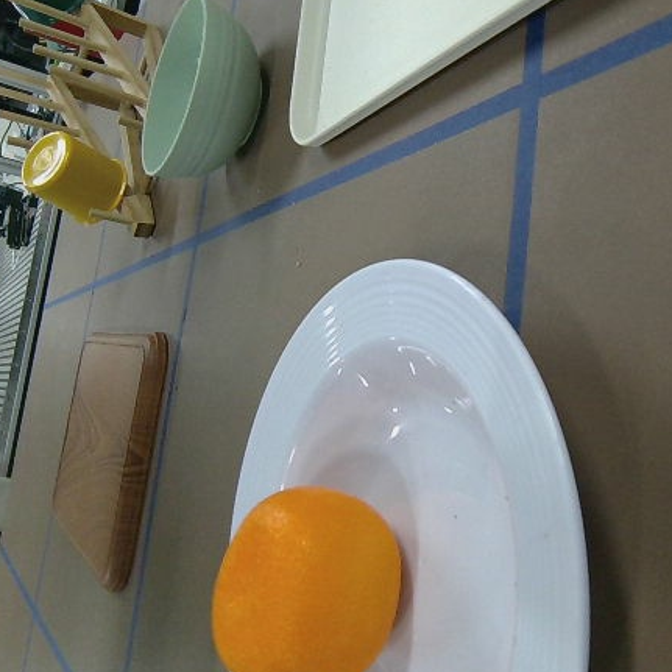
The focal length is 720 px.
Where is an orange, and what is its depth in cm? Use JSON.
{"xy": [309, 579], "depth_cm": 25.3}
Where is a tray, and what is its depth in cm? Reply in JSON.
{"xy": [398, 3], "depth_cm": 37.6}
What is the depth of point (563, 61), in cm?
26.6
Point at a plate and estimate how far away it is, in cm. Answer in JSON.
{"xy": [406, 401], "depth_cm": 28.6}
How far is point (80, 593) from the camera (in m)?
0.702
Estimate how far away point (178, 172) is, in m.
0.511
